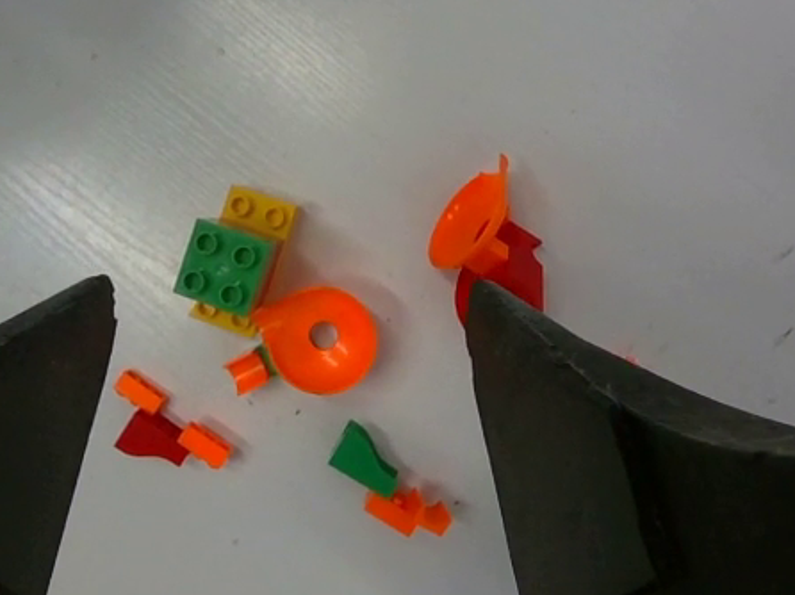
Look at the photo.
**Question:** Tell me whether the green wedge is left or right of the green block seen at column 223, row 268 in the image.
[A] left
[B] right
**Answer:** [B] right

**Question:** Along the horizontal axis of the image, is the orange funnel left or right of the yellow block seen at column 259, row 214?
[A] left
[B] right
**Answer:** [B] right

**Question:** In image coordinates, must the orange funnel move up or down to reach the green wedge?
[A] up
[B] down
**Answer:** [B] down

